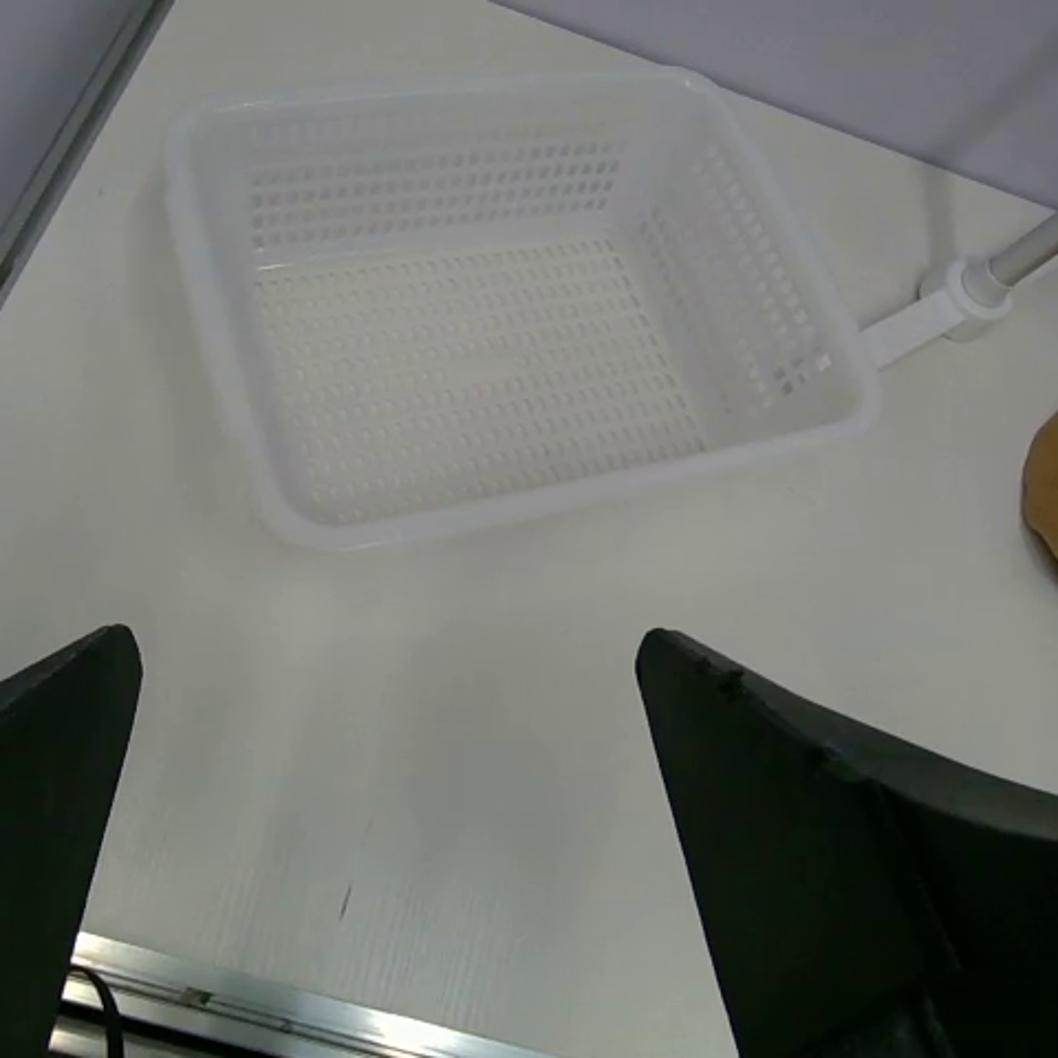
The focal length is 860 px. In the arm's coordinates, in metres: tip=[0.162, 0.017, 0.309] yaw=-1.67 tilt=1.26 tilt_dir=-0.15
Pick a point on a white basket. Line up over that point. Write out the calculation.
White basket: pixel (488, 303)
Going straight down, the gripper lands at: (286, 804)
Error right in the picture ≈ 0.109 m
Error up in the picture ≈ 0.315 m
Picture right, in the arm's axes = (cos(yaw), sin(yaw)) = (cos(-1.67), sin(-1.67)) = (-0.099, -0.995)
Picture up, in the arm's axes = (-sin(yaw), cos(yaw)) = (0.995, -0.099)
Move = error right * picture right + error up * picture up = 0.109 * (-0.099, -0.995) + 0.315 * (0.995, -0.099) = (0.303, -0.140) m
Goal = tip + move = (0.162, 0.017) + (0.303, -0.140) = (0.465, -0.123) m
Distance to move = sqrt(0.303^2 + (-0.140)^2) = 0.334 m
Lined up already (within 0.02 m)? 0.334 >= 0.02, so no
